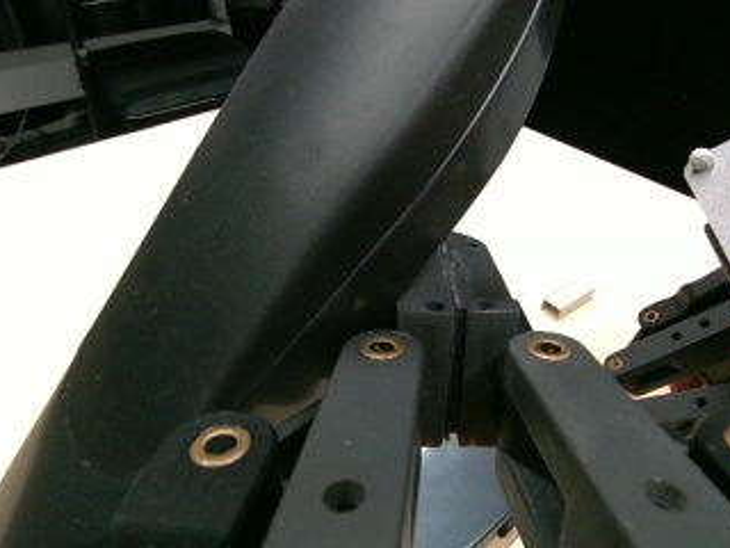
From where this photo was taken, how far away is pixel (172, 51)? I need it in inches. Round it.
Around 49 in.
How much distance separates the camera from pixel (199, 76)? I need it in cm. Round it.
I'd say 113 cm.
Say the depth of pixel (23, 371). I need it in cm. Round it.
Pixel (23, 371) sits about 26 cm away.
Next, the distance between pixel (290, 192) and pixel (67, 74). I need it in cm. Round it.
176 cm or so.
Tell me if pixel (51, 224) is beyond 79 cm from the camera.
No
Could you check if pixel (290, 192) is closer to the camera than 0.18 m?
Yes
